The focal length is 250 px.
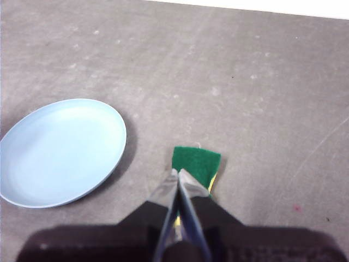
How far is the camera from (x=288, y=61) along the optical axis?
0.515m

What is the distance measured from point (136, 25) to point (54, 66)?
0.235 meters

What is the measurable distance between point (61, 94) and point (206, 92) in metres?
0.288

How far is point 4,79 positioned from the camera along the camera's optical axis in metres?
0.535

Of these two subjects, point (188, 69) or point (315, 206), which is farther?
point (188, 69)

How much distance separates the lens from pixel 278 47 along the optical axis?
551 mm

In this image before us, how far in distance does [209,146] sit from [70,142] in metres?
0.225

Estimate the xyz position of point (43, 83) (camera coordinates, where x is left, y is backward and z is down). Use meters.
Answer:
(0.284, -0.518, -0.099)

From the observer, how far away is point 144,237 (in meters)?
0.054

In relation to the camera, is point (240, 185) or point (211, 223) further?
point (240, 185)

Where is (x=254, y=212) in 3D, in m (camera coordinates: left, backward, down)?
(-0.099, -0.322, 0.107)

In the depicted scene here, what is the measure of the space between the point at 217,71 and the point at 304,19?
0.306 m

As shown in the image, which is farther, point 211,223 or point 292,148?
point 292,148

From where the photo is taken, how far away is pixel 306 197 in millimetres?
330

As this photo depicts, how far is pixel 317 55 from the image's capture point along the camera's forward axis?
1.710ft

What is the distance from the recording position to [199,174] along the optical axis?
12.77 inches

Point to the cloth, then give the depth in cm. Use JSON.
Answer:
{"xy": [196, 163], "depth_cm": 33.2}

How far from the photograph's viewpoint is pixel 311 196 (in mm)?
331
